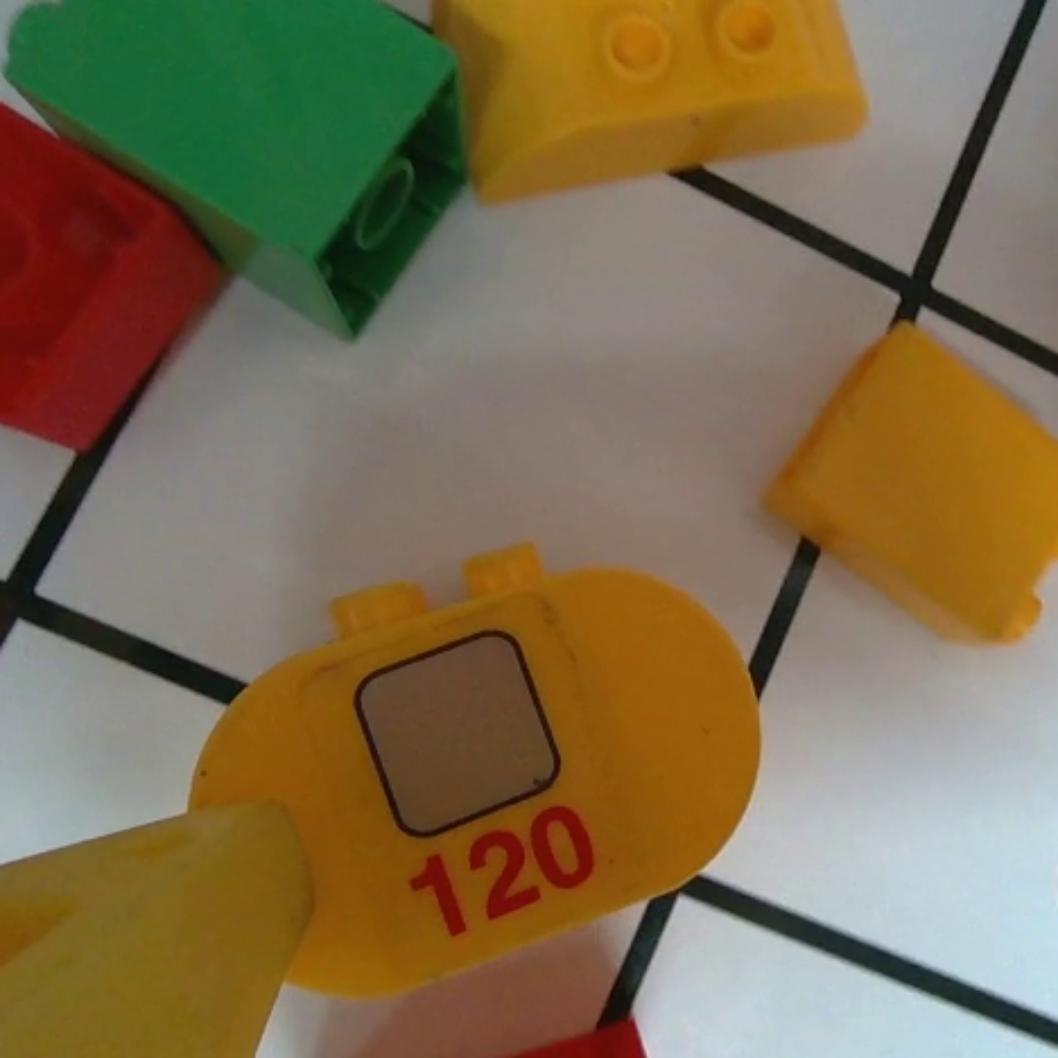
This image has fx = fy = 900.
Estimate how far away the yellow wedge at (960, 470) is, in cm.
13.2
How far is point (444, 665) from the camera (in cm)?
10.0
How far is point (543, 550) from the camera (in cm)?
13.3
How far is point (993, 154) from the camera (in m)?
0.15
